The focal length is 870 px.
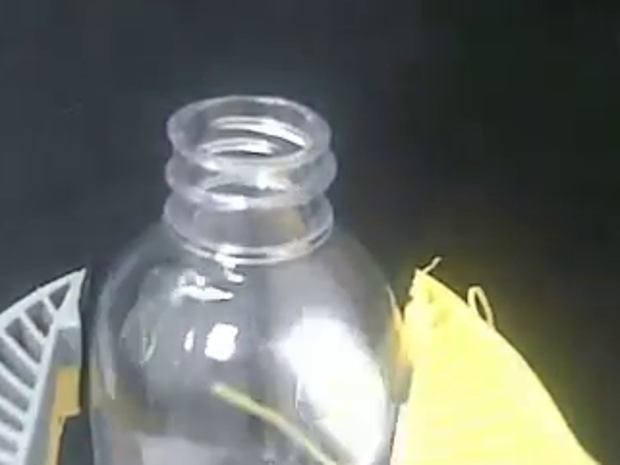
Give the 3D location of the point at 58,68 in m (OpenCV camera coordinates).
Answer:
(-0.067, -0.043, 0.225)

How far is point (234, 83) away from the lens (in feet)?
0.73

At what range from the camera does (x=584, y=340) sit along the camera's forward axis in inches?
8.66

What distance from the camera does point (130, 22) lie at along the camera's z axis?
8.82 inches

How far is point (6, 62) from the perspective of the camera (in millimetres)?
225

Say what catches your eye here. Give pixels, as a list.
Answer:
- open bottle [248,186]

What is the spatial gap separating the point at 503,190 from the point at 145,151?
0.09 m

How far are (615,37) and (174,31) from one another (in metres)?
0.11

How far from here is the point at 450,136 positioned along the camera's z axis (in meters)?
0.22

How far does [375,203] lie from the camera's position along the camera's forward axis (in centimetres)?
22.3

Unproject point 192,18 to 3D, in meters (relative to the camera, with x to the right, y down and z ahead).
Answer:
(-0.031, -0.056, 0.223)

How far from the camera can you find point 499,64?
0.22m

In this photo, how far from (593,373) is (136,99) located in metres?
0.13

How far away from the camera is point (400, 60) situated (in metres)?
0.22
